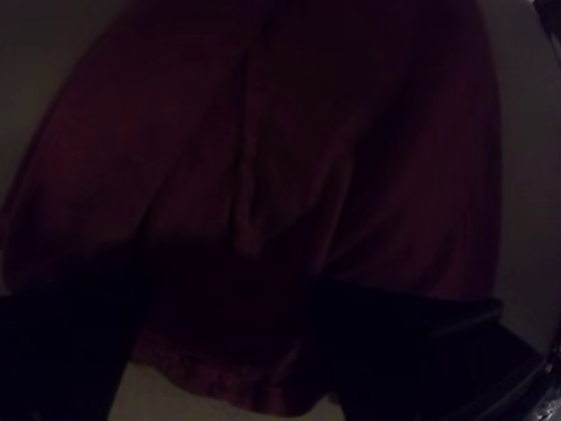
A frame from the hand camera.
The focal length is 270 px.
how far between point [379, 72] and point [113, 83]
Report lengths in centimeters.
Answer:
11.9
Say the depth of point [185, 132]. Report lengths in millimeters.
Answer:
99
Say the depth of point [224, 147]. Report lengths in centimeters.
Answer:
10.1
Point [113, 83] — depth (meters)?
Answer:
0.092
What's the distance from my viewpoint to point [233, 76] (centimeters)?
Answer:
10.0
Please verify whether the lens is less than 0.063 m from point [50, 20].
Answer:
no
